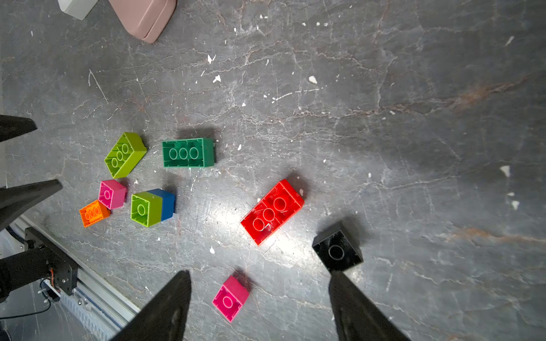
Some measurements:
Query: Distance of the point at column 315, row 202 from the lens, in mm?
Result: 203 millimetres
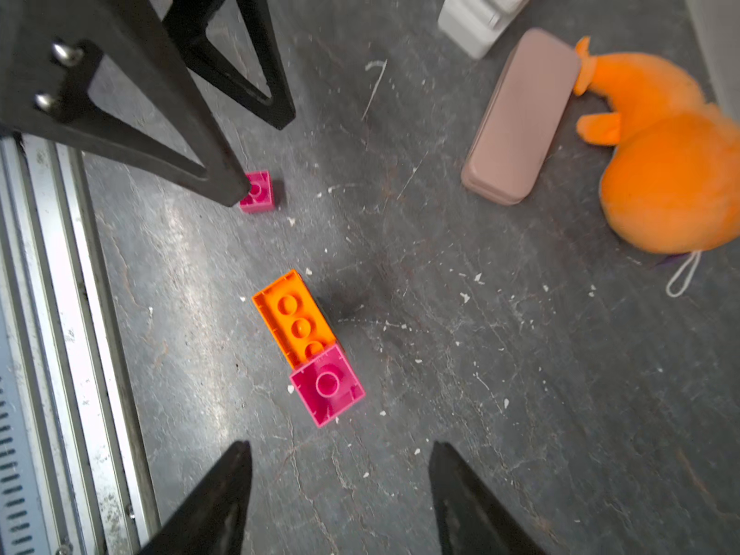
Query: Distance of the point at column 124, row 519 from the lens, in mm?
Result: 279 millimetres
